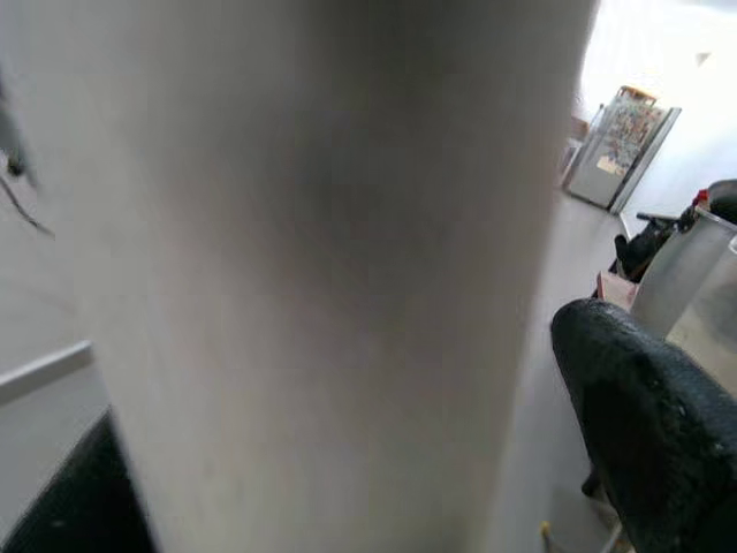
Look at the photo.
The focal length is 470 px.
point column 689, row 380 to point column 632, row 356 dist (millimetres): 9
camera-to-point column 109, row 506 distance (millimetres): 63
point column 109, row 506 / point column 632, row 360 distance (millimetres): 79
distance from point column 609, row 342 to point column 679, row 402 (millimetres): 17
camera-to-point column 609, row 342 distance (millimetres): 80
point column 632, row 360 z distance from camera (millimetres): 73
